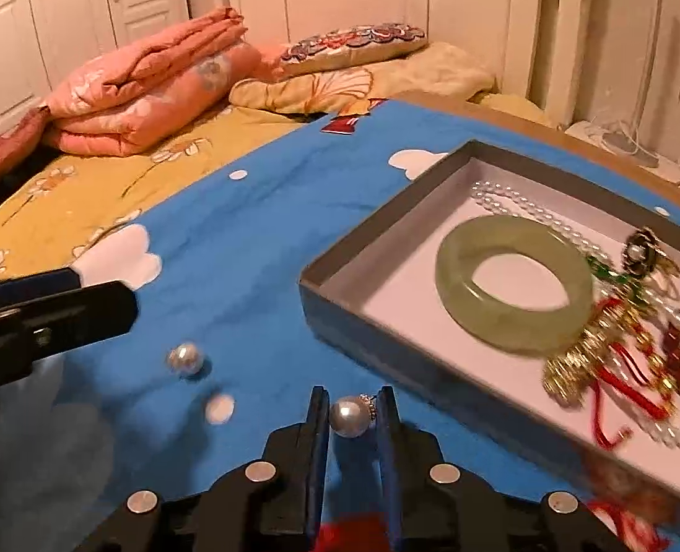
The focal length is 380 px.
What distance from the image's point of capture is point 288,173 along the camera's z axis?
26.8 centimetres

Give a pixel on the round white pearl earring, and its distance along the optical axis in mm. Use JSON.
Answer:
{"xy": [348, 416], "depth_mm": 117}

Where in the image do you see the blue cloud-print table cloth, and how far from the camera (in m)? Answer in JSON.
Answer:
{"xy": [251, 245], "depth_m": 0.215}

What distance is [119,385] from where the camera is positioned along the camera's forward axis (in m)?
0.151

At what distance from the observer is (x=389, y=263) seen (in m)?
0.188

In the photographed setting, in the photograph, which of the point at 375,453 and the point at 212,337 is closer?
the point at 375,453

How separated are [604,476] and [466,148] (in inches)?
8.03

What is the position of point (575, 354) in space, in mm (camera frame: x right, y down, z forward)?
(98, 31, 136)

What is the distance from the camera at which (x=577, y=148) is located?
30.7 centimetres

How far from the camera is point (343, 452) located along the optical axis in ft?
0.415

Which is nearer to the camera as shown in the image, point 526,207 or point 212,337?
point 212,337

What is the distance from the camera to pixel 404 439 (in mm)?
86

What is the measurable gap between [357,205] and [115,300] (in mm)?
158

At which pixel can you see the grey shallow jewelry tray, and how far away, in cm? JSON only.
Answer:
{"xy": [331, 314], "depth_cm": 14.0}

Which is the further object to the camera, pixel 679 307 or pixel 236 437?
pixel 679 307

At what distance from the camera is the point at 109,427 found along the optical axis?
0.443 feet

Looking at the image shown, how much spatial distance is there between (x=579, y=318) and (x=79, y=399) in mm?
231

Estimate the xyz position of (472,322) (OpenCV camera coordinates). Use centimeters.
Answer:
(5.5, 1.9, 15.1)

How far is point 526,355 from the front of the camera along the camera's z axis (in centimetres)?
14.4

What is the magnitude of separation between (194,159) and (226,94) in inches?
16.04
